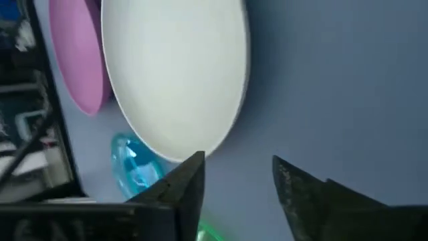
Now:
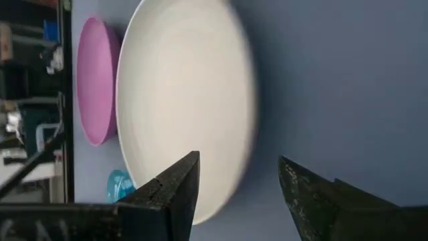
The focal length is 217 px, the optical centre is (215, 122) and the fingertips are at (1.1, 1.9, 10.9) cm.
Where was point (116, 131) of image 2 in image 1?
[112, 95]
